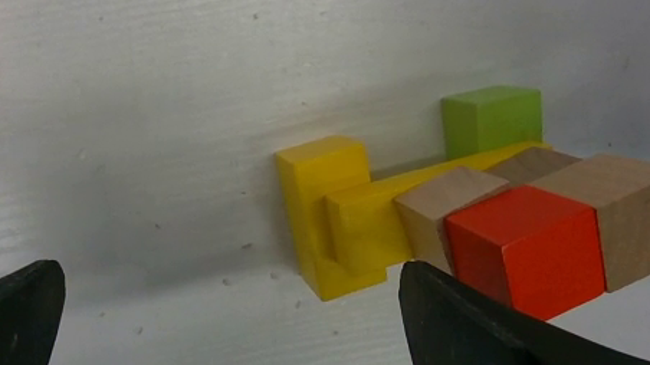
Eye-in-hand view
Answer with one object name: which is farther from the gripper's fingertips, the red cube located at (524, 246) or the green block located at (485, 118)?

green block

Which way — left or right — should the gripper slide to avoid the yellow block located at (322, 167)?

left

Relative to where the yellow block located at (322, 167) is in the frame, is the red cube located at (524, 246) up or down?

down

